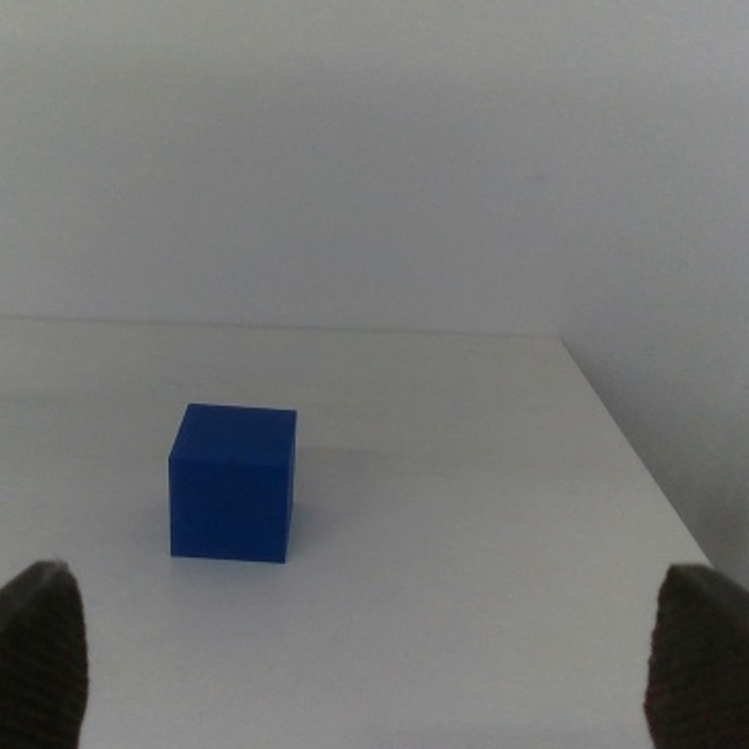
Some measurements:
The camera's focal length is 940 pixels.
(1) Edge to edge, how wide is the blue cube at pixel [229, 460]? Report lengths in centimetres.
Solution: 5.2 centimetres
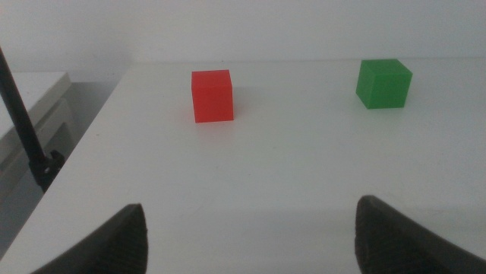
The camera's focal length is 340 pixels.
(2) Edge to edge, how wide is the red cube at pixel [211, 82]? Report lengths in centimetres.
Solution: 5.0 centimetres
